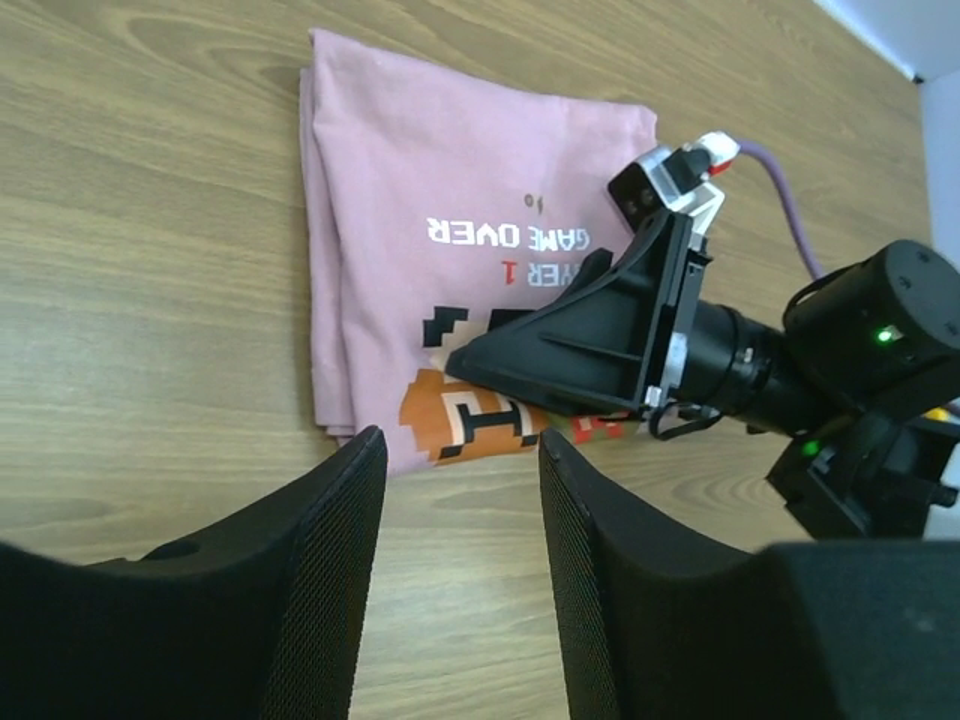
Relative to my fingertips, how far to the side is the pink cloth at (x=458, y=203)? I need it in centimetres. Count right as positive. -0.7
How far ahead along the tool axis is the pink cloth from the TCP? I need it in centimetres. 18.8
